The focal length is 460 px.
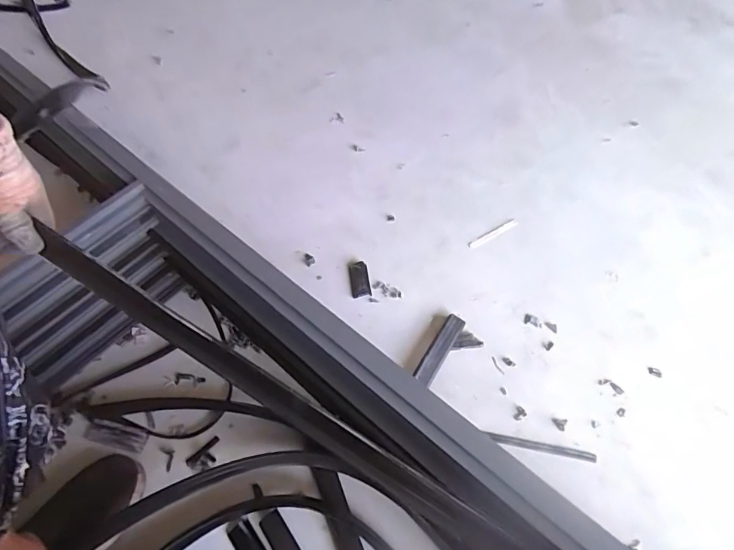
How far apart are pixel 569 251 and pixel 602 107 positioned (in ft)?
1.417

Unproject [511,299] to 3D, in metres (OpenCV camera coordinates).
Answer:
(0.247, 0.041, 0.795)

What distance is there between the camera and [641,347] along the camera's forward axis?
2.475 ft

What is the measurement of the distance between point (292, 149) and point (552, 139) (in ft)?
1.810

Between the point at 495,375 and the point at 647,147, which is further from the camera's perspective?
the point at 647,147

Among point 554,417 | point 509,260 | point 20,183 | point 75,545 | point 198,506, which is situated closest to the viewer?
point 20,183

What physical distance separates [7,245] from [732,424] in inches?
37.92

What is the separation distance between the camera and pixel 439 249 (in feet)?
2.793

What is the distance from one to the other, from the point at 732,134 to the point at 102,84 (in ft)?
4.389

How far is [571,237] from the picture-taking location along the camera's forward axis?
86.8 centimetres

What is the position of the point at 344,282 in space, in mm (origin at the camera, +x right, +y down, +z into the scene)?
(-39, 13, 812)

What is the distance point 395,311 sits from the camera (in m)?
0.789

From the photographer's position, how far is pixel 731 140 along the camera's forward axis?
102.7cm

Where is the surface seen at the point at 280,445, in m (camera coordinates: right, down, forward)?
(-0.121, 0.239, 0.644)

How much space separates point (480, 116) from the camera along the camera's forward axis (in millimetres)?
1035

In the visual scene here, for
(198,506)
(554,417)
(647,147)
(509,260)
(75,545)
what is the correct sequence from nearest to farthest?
1. (75,545)
2. (198,506)
3. (554,417)
4. (509,260)
5. (647,147)

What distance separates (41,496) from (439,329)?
62.5 centimetres

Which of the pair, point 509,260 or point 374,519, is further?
point 509,260

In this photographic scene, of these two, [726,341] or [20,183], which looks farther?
[726,341]

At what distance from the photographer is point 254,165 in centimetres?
98.4

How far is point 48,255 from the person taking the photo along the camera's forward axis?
1.482 ft

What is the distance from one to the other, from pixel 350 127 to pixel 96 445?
781mm

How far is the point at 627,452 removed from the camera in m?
0.668
